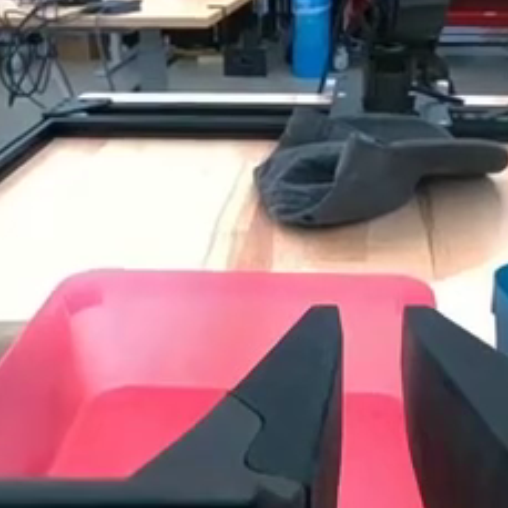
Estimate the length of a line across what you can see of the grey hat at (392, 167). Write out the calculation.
Physical span ≈ 22.1 cm
Edge pixels: (258, 167), (504, 167)
Span in pixels = 504 - 258 = 246 px
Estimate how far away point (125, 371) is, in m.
0.380
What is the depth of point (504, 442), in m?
0.065
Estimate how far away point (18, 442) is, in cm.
30.3
